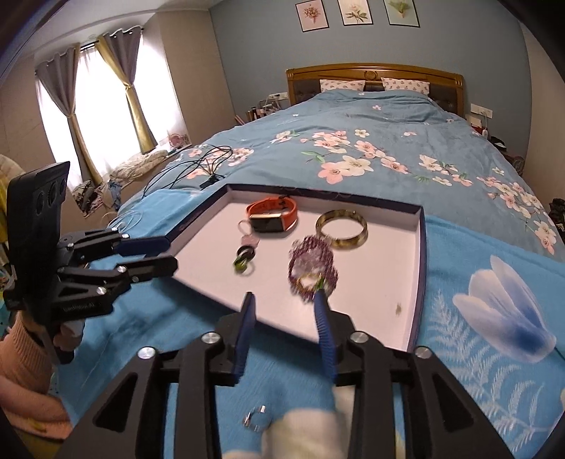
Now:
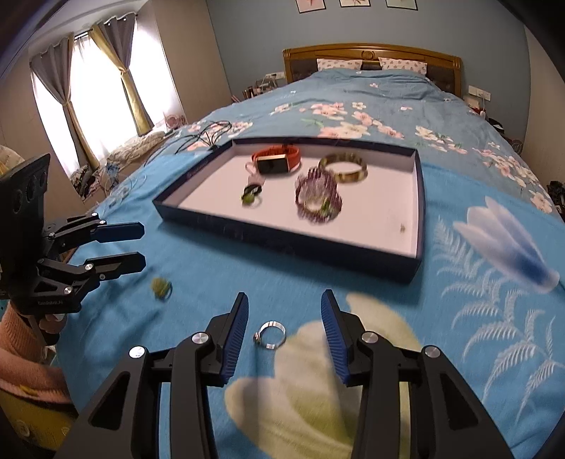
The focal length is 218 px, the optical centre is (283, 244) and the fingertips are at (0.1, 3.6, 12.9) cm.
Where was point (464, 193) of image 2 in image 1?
[468, 254]
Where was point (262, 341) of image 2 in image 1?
[251, 423]
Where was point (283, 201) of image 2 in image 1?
[277, 268]
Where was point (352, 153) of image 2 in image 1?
[353, 210]
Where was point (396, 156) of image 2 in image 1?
[400, 214]
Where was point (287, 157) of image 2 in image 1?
[283, 216]
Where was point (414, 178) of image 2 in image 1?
[417, 241]
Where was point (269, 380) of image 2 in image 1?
[257, 455]
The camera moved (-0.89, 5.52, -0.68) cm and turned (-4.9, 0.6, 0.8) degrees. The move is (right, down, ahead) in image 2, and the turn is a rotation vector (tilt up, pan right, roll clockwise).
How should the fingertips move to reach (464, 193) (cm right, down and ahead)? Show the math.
Match in image 1: (468, 254)
Lens distortion: too large to triangulate
Estimated depth ≈ 19.0 cm
Right of the camera ≈ 21.9 cm
Down from the camera ≈ -6.2 cm
From the fingertips = (right, down, depth) − fingertips = (21.9, -6.2, 19.0) − (0.1, 3.6, 12.9) = (21.8, -9.8, 6.1) cm
If I closed now, would that point be between the fingertips? no
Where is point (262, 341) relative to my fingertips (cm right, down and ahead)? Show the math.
Match in image 1: (251, 423)
Lens distortion: too large to triangulate
Estimated depth ≈ 13.5 cm
Right of the camera ≈ -1.4 cm
Down from the camera ≈ 6.5 cm
From the fingertips = (right, down, depth) − fingertips = (-1.4, 6.5, 13.5) − (0.1, 3.6, 12.9) = (-1.5, 2.9, 0.6) cm
If I closed now, would that point be between the fingertips? no
